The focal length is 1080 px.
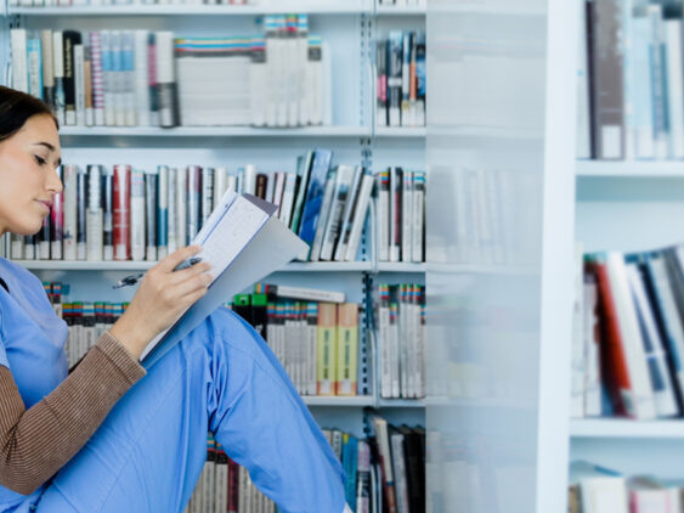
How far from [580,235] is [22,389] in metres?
0.90

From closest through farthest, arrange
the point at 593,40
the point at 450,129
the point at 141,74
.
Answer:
the point at 593,40 < the point at 450,129 < the point at 141,74

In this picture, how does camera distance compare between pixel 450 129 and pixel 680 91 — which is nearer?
pixel 680 91

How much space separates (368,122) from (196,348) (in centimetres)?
177

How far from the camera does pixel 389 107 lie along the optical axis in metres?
3.38

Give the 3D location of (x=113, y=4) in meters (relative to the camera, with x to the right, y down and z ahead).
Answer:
(-0.68, -0.76, 3.15)

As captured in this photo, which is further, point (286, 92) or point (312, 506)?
point (286, 92)

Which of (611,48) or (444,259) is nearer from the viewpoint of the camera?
(611,48)

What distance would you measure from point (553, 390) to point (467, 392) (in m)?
0.36

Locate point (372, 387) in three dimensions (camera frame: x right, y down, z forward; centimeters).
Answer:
(8, 39, 340)

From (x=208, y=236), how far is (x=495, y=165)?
1.50 feet

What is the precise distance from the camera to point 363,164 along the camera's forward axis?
3.44 metres

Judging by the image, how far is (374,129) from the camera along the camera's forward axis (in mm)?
3373

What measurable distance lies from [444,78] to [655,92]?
0.48 m

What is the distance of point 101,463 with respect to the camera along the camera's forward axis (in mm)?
1689

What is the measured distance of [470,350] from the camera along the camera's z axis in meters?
1.90

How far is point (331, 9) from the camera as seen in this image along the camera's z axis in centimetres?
325

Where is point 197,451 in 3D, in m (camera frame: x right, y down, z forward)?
(-0.24, 0.32, 1.78)

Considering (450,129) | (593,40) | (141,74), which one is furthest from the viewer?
(141,74)

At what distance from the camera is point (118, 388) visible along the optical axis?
1.61 metres

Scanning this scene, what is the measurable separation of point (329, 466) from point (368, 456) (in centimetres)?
161

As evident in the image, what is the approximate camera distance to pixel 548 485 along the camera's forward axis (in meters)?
1.63

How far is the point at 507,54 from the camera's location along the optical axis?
168 centimetres
